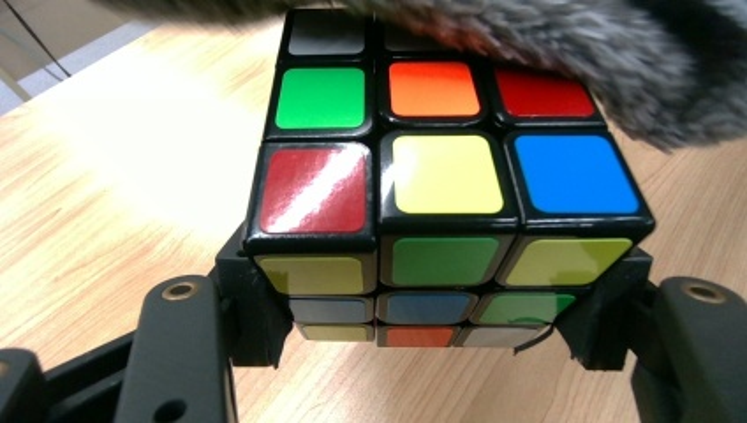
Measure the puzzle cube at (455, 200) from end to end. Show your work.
Actual span: about 6.6 cm
Edges: (258, 162), (644, 237)
Span in pixels = sqrt((644 - 258)^2 + (237 - 162)^2) = 393 px
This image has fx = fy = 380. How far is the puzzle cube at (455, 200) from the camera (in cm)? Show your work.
Distance from the camera = focal length * actual span / span in pixels = 380 * 6.6 / 393 = 6.4 cm
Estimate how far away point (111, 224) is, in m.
0.235
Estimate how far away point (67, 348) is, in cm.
18.7
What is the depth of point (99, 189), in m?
0.259
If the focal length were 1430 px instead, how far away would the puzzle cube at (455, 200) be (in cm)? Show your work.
Distance from the camera = focal length * actual span / span in pixels = 1430 * 6.6 / 393 = 24.0 cm
